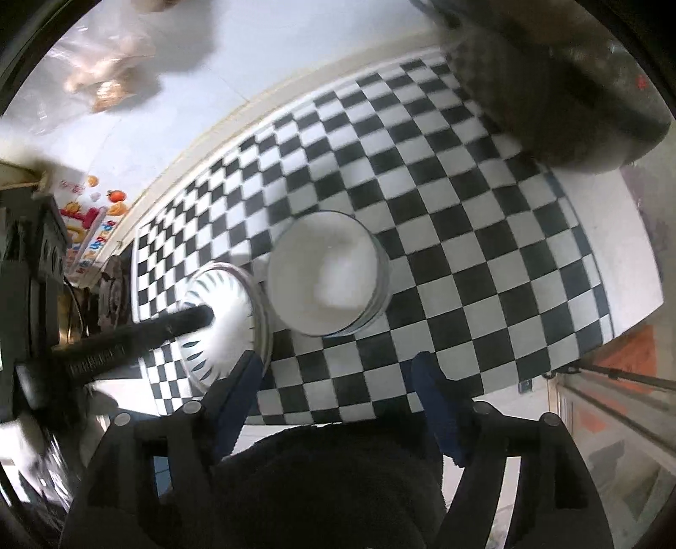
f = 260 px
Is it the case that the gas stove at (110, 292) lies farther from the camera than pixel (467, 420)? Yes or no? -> Yes.
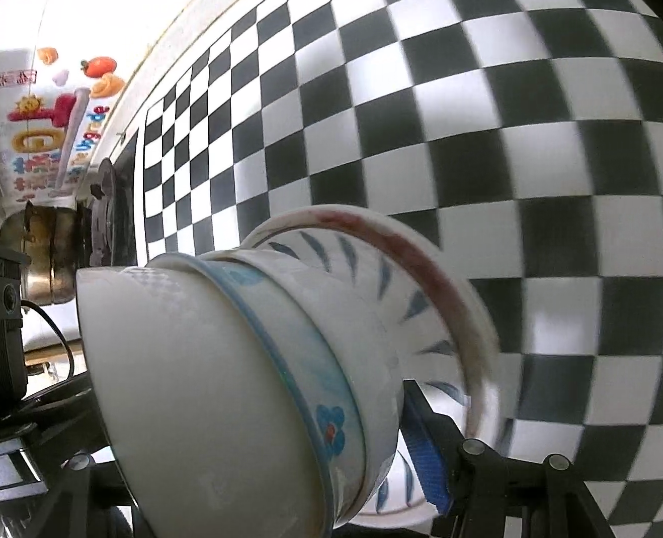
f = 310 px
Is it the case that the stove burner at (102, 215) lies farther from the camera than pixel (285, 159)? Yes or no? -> Yes.
